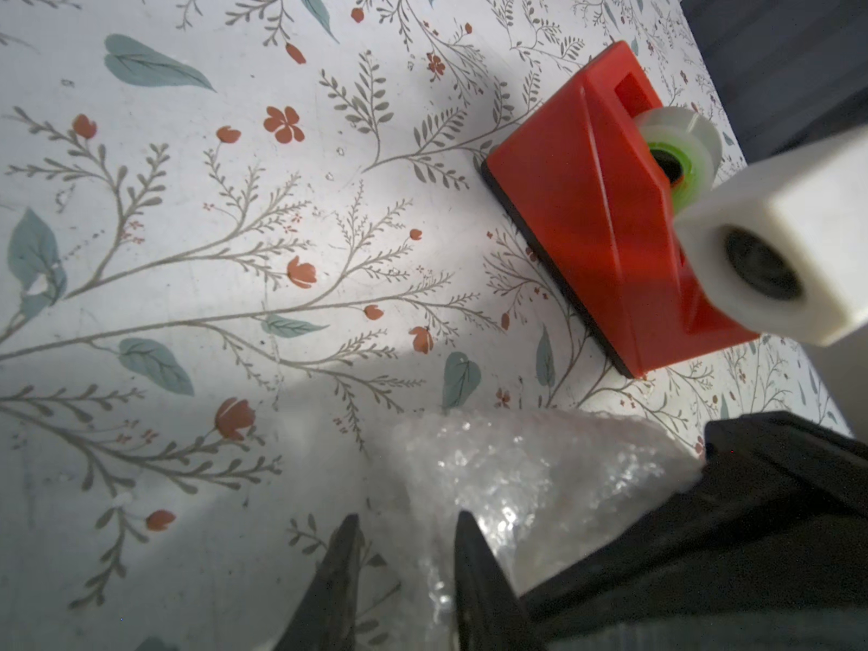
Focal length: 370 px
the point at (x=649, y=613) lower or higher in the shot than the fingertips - lower
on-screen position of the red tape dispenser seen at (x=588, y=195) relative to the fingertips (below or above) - above
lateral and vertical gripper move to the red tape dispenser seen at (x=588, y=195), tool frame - right by 87 mm; up by 61 mm
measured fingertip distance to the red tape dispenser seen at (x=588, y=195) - 159 mm
